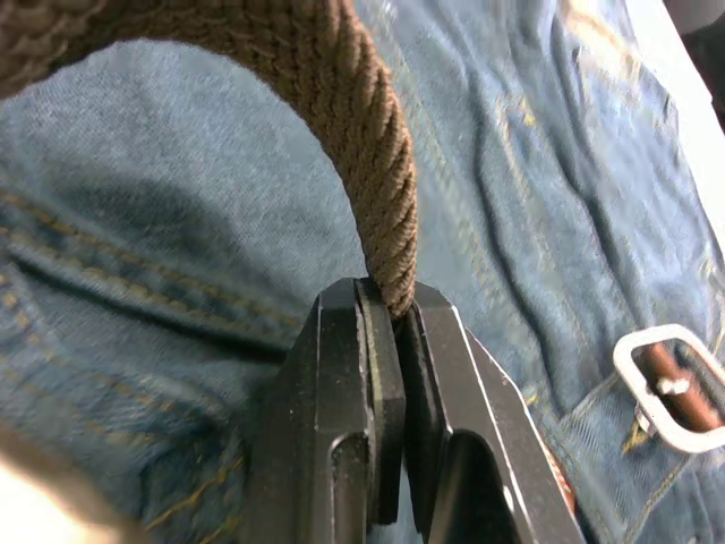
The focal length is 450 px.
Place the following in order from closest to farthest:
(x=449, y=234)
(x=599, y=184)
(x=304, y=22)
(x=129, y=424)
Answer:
1. (x=304, y=22)
2. (x=129, y=424)
3. (x=449, y=234)
4. (x=599, y=184)

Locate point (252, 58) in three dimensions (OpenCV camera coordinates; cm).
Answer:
(-1.5, -3.1, 6.5)

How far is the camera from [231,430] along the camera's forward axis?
0.285 ft

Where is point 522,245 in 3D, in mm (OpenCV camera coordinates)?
(69, -10, 184)

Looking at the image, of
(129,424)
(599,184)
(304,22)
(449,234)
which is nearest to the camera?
(304,22)

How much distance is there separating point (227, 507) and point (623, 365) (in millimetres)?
175

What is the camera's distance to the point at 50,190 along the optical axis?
0.286 feet

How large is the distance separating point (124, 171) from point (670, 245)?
30.4cm

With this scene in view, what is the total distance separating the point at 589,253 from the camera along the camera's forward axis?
0.210m

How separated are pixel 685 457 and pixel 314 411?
20.6 cm

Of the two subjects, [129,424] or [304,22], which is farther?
[129,424]

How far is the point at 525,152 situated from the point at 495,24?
3.05 inches

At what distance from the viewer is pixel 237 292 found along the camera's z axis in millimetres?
103

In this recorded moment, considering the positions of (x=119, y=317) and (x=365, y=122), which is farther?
(x=119, y=317)

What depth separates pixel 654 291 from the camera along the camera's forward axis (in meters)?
0.231

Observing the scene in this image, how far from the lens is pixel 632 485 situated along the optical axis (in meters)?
0.164

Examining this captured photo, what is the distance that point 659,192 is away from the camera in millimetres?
297

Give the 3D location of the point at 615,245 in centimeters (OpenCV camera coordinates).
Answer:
(13.6, -1.3, 22.9)

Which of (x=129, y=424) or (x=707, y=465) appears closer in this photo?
(x=129, y=424)

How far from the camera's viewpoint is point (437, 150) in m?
0.176

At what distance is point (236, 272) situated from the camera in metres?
0.105
